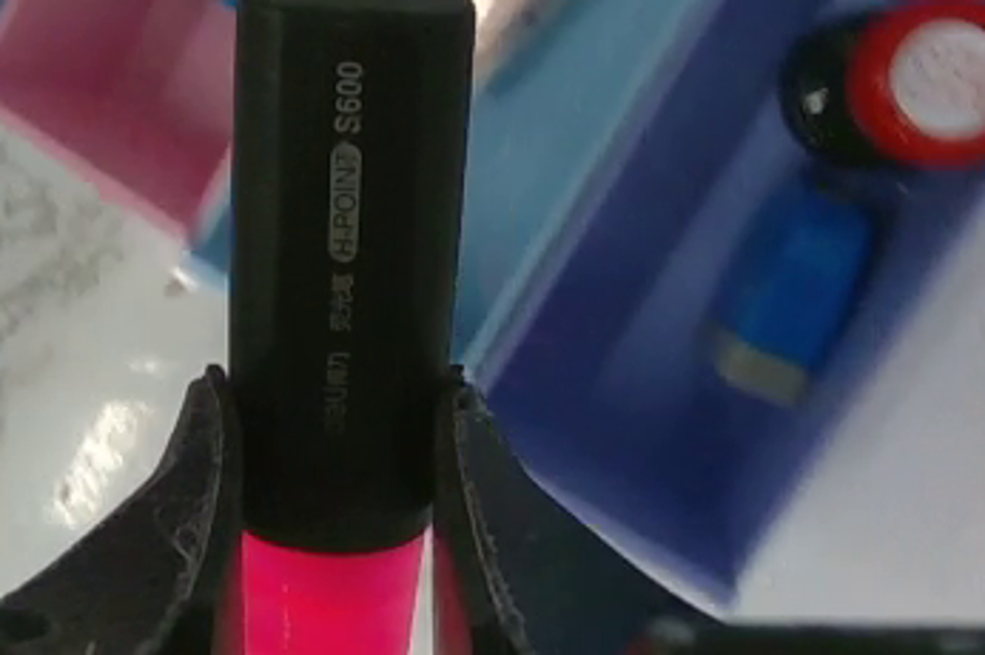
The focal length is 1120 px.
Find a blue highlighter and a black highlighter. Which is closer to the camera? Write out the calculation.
Blue highlighter: at (807, 252), depth ≈ 26.8 cm
Black highlighter: at (351, 64), depth ≈ 11.4 cm
Compare the depths: 11.4 < 26.8
Closer to the camera: black highlighter
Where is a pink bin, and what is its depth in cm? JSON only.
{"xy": [103, 58], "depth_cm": 34.1}
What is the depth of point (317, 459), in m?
0.136
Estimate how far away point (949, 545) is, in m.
0.306
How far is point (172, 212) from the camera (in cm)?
27.7
